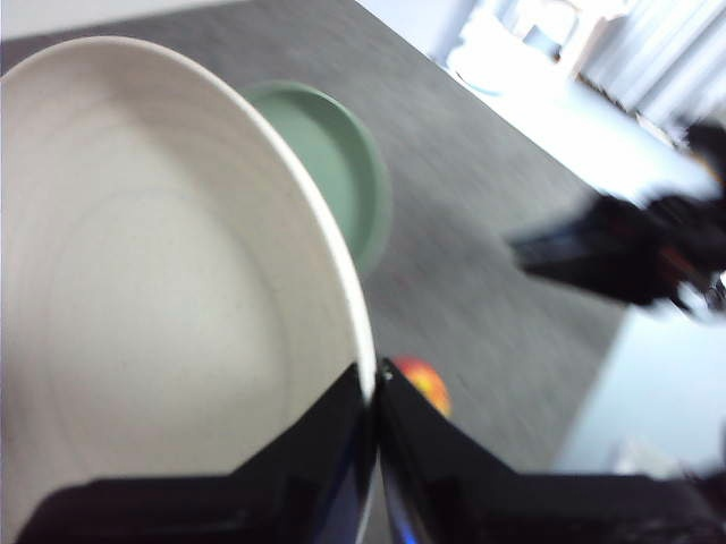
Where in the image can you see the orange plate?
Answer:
I can't see the orange plate here.
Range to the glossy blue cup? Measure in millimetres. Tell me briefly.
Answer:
I can't tell, because I don't see any glossy blue cup.
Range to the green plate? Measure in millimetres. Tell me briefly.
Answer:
The green plate lies at roughly 467mm from the camera.
